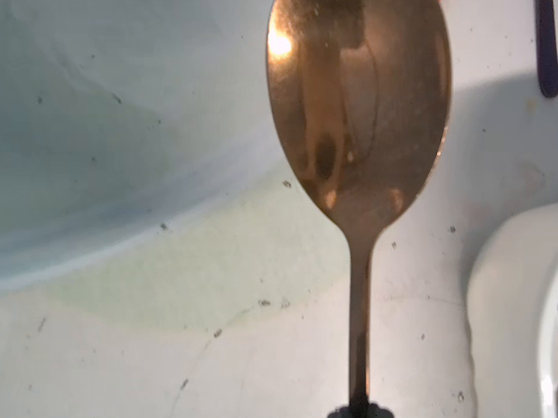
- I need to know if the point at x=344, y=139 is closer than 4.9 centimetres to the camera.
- no
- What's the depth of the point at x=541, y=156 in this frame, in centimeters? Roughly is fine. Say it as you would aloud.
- eighteen centimetres
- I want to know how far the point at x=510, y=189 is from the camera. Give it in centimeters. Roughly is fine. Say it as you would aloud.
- eighteen centimetres
